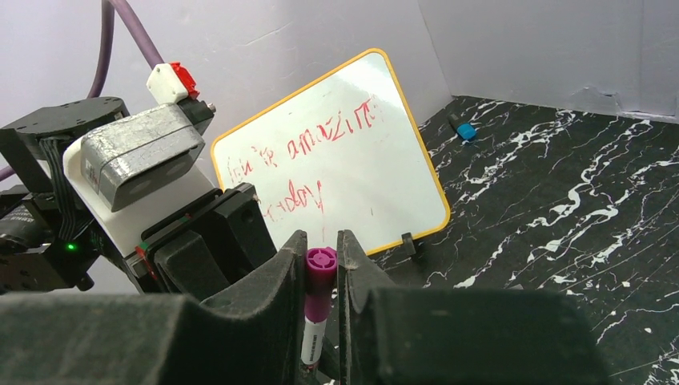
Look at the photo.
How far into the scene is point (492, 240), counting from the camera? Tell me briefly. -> About 45 cm from the camera.
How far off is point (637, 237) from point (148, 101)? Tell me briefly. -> About 72 cm, straight-line.
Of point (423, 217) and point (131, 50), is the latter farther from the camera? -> yes
